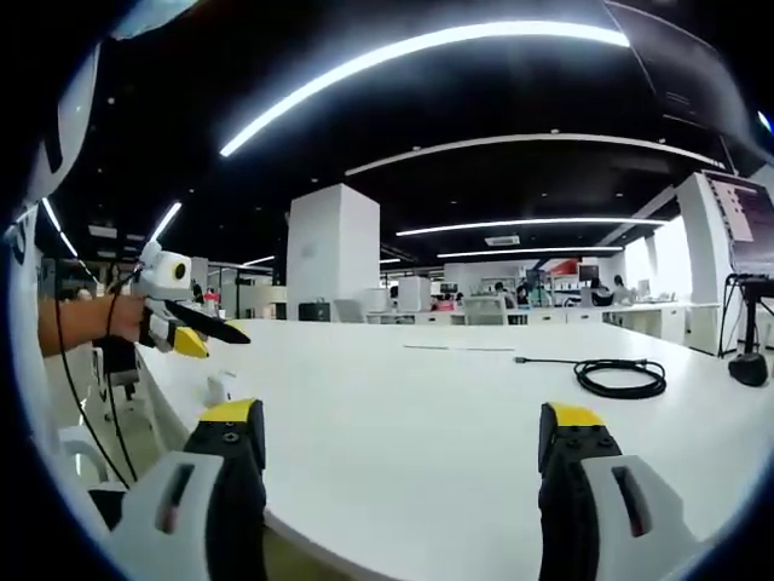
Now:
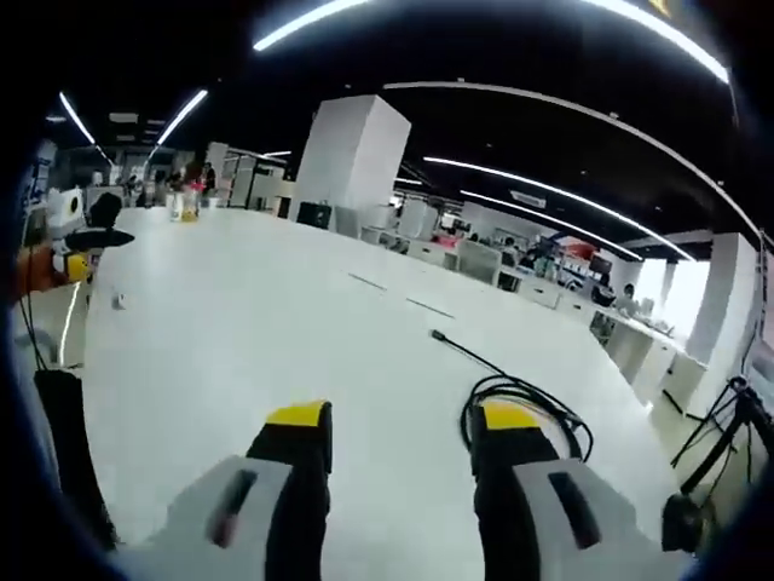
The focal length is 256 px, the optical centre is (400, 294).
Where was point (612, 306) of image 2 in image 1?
[614, 302]
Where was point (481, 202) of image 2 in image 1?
[460, 260]
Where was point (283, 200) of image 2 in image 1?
[277, 306]
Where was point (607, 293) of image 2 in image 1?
[605, 293]
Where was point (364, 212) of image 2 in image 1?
[362, 299]
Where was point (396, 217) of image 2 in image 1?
[391, 297]
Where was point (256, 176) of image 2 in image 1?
[241, 287]
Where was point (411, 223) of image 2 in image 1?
[409, 298]
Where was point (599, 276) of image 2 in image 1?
[589, 283]
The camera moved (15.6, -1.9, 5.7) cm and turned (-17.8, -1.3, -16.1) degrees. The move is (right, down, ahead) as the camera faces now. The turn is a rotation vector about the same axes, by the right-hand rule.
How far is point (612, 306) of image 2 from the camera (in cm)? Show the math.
In image 1: (614, 302)
Lens distortion: too large to triangulate
Depth by eye ~ 245.3 cm
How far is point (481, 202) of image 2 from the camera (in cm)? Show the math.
In image 1: (460, 260)
Lens distortion: too large to triangulate
Depth by eye ~ 525.5 cm
